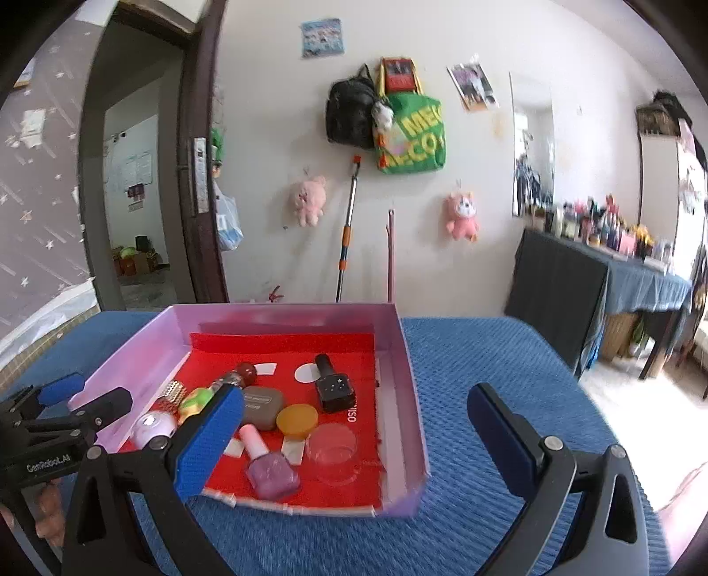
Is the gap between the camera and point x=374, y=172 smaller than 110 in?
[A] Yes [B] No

[A]

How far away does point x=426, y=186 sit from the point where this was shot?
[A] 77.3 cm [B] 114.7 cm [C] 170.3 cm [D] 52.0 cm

[B]

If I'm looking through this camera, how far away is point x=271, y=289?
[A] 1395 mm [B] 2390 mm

[A]

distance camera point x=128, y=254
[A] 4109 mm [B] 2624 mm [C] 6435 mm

[B]

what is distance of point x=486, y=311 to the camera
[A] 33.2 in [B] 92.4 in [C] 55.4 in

[C]

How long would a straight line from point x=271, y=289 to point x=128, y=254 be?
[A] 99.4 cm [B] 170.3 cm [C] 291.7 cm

[C]

